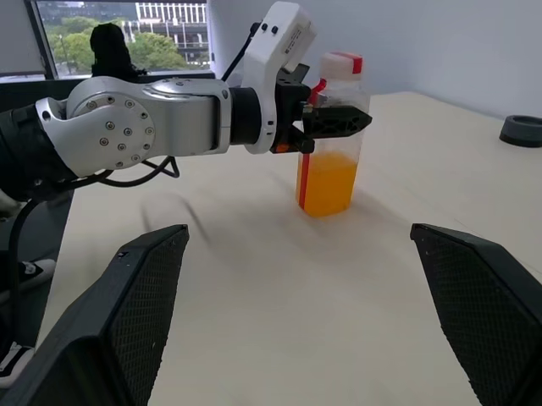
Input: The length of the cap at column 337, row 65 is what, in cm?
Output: around 3.7 cm
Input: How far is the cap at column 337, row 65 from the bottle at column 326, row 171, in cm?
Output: around 10.2 cm
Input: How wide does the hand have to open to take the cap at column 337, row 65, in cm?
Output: around 2.3 cm
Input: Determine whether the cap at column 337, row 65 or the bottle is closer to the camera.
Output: the cap
